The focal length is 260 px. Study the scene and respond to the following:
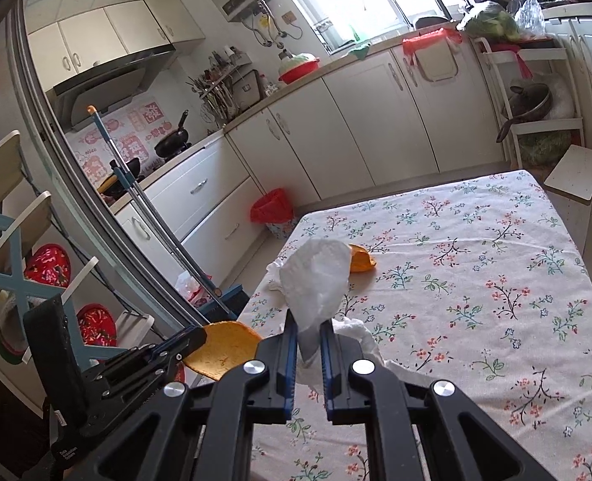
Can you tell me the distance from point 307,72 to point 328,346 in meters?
1.492

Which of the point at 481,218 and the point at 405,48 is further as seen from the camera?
the point at 405,48

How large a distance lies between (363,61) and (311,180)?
0.773m

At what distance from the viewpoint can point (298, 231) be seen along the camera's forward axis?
21.63 inches

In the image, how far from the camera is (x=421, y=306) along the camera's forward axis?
25.4cm

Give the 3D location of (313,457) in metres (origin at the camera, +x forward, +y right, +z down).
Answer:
(0.171, 0.013, 0.195)

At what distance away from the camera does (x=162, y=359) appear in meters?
0.164

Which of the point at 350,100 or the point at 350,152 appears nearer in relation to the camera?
the point at 350,100

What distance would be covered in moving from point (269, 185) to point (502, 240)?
60.30 inches

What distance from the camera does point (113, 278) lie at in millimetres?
546

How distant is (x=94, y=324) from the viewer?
0.384 metres

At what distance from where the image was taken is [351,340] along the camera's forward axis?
9.6cm

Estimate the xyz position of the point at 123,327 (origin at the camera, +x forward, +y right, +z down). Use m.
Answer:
(0.470, -0.398, 0.192)

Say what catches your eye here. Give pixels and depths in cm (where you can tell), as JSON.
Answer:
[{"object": "crumpled white tissue", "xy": [318, 280], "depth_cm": 11.5}, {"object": "small white stool", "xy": [577, 180]}]

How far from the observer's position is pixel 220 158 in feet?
4.903

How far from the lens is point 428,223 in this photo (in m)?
0.358

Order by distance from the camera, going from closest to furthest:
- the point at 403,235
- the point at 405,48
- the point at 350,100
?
the point at 403,235 → the point at 405,48 → the point at 350,100

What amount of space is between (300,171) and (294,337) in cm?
148.4
